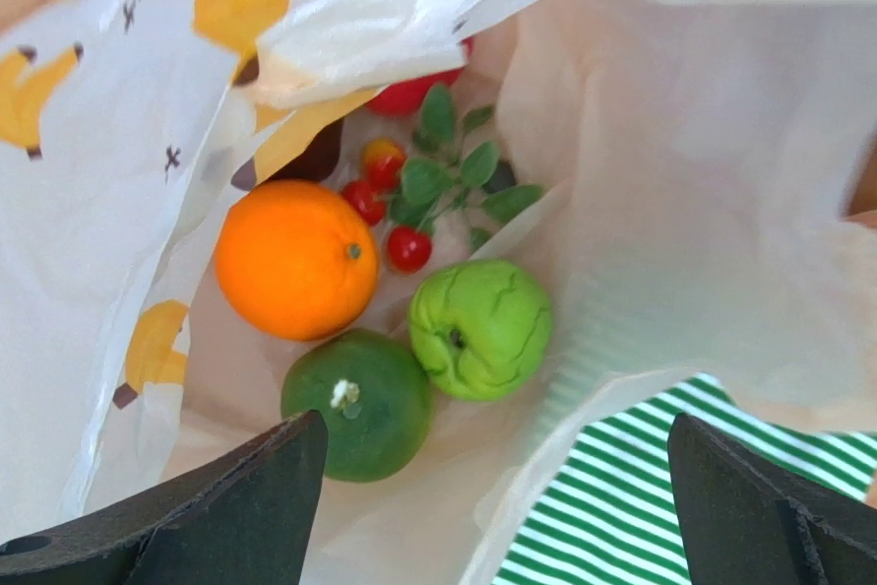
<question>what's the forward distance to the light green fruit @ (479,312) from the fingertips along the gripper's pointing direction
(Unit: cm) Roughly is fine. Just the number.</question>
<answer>12</answer>
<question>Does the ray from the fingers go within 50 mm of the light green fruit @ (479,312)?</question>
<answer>No.</answer>
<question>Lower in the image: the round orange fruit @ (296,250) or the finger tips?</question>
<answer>The finger tips.</answer>
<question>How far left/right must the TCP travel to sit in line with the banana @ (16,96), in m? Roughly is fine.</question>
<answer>left 0.18</answer>
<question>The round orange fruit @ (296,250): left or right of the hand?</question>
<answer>left</answer>
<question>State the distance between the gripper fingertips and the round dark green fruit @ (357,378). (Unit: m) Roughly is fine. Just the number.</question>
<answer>0.16</answer>
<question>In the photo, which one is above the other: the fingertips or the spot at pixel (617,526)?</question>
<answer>The fingertips.</answer>
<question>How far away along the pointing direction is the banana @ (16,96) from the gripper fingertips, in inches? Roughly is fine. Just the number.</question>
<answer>6</answer>
